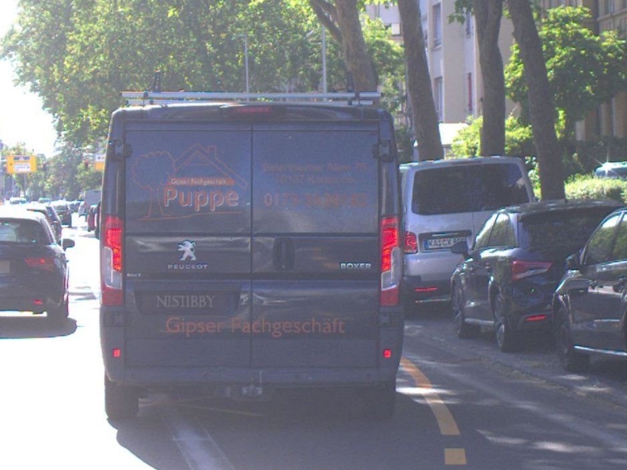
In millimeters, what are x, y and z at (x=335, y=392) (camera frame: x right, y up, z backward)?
(140, -1003, -14688)

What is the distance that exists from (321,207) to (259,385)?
3.97 ft

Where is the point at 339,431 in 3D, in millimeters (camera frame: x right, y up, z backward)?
(177, -1304, -15345)

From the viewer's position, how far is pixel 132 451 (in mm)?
14237

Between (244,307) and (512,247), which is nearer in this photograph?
(244,307)

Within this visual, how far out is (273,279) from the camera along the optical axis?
14702 millimetres

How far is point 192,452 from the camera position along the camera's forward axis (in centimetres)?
1397

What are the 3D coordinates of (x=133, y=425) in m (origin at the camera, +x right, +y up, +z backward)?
(-1.19, -1.25, -15.09)

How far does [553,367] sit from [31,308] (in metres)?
8.26

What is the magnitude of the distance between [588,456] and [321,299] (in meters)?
2.05

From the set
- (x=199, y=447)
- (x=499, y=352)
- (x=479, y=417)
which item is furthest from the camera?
(x=499, y=352)

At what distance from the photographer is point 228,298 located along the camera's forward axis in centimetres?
1470

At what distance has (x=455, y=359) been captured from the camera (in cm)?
2223

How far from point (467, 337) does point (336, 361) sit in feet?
34.0

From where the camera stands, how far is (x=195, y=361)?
1475 centimetres

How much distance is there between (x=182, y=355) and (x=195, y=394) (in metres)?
0.62

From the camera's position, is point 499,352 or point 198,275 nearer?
point 198,275

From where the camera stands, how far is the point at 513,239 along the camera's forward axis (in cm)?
2328

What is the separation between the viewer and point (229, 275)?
14730mm

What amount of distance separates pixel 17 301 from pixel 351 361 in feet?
41.0

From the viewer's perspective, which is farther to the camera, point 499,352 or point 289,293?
point 499,352

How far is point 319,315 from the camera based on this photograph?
14734mm

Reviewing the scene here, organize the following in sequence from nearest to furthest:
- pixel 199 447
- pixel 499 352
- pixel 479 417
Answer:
pixel 199 447 < pixel 479 417 < pixel 499 352
